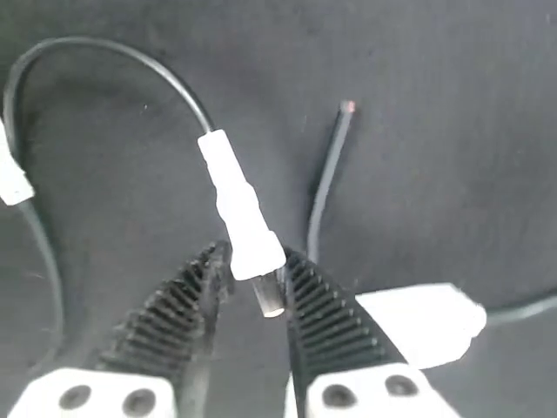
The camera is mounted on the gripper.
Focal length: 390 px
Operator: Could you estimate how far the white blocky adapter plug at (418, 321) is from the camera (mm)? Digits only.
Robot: 164
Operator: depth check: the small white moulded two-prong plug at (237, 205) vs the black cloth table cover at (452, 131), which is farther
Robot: black cloth table cover
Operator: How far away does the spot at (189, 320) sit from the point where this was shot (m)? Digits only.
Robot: 0.097
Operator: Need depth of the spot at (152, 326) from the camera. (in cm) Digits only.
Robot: 9.3
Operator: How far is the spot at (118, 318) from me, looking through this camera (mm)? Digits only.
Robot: 186
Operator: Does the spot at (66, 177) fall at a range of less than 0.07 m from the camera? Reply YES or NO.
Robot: NO
